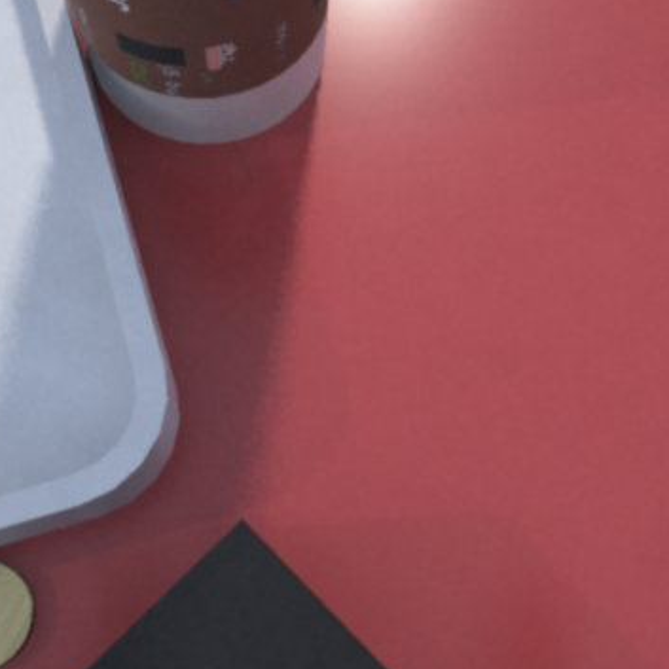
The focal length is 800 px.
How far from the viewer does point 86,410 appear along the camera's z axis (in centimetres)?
14.4

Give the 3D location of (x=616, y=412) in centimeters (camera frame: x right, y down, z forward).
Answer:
(5.3, 1.5, 15.3)

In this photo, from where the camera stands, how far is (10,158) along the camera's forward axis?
0.160 m

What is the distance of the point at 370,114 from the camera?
0.171m

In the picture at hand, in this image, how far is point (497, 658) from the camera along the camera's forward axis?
137 mm

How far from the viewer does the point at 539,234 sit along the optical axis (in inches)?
6.47

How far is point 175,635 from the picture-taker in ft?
0.376

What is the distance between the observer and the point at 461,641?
0.137 meters

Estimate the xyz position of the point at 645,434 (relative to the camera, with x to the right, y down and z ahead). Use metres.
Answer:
(0.058, 0.019, 0.152)

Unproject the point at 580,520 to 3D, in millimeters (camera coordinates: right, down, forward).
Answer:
(45, 34, 146)

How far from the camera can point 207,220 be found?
0.529 feet

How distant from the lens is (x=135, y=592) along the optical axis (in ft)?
0.449
